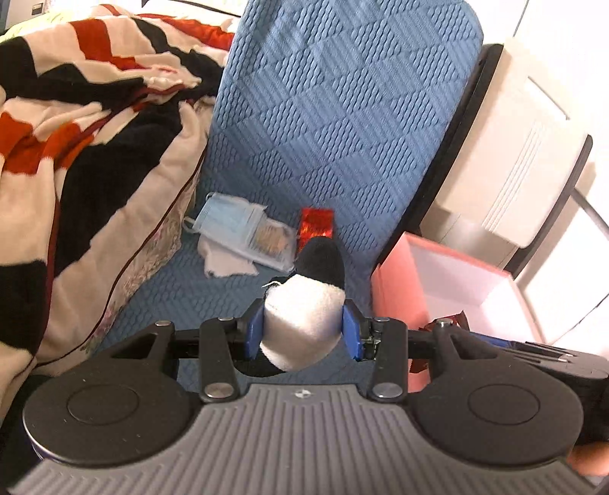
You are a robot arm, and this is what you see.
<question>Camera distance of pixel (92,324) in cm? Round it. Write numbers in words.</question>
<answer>Twenty-three centimetres</answer>
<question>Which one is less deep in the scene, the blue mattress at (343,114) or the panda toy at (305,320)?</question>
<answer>The panda toy</answer>
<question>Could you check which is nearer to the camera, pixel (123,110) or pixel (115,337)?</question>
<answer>Pixel (115,337)</answer>
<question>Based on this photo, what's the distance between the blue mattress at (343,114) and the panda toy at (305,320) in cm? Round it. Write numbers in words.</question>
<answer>Thirty-five centimetres</answer>
